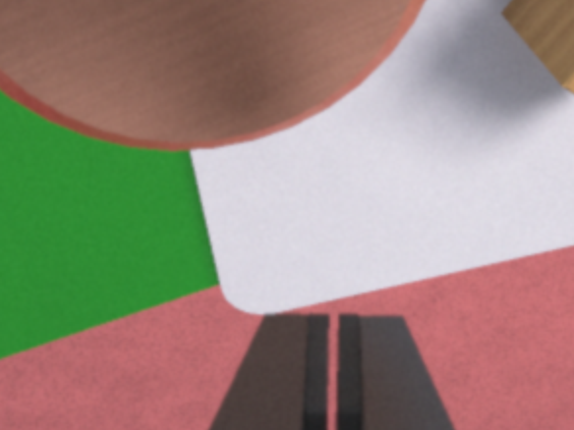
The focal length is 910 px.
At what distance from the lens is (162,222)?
0.941 ft

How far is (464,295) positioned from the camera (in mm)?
1551

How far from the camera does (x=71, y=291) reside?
0.975 feet

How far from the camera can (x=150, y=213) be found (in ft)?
0.93

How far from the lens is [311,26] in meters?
0.12

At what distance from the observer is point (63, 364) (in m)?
1.48
